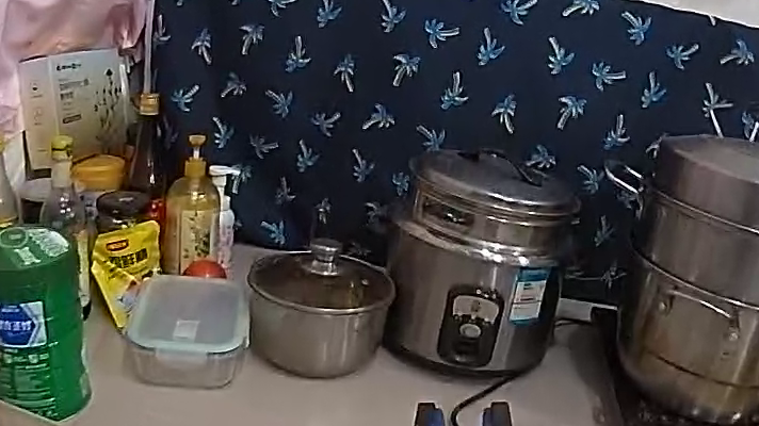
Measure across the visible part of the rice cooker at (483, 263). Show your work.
Real span ~ 22.3 cm
Edges: (390, 244), (559, 280)
Span in the image = sqrt((559 - 390)**2 + (280 - 244)**2) = 173 px
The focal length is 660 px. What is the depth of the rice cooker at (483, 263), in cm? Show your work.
Distance = focal length * real span / span in the image = 660 * 22.3 / 173 = 85.1 cm
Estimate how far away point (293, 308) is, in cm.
75.7
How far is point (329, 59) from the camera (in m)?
1.012
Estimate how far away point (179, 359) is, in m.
0.689
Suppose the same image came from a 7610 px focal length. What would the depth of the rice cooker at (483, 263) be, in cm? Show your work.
Distance = focal length * real span / span in the image = 7610 * 22.3 / 173 = 980.9 cm
